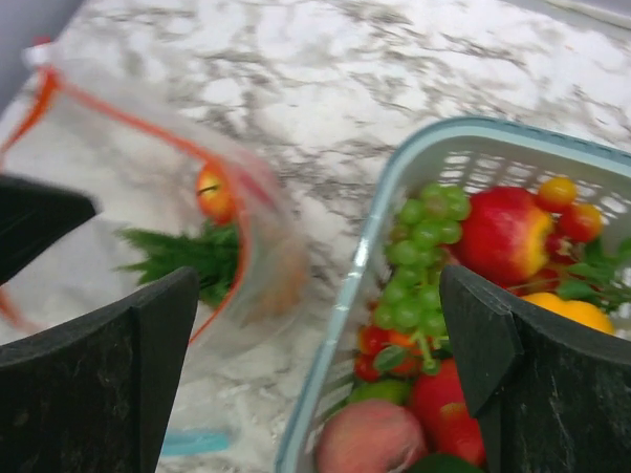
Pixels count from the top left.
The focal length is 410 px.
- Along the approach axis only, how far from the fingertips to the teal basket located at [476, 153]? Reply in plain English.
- About 133 millimeters.
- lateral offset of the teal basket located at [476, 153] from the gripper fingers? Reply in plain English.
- 104 millimeters to the right to line up with the teal basket located at [476, 153].
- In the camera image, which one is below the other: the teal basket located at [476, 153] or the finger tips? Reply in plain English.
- In the camera image, the finger tips are below the teal basket located at [476, 153].
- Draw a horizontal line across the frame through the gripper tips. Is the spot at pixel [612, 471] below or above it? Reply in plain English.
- In the frame, the spot at pixel [612, 471] is below the gripper tips.
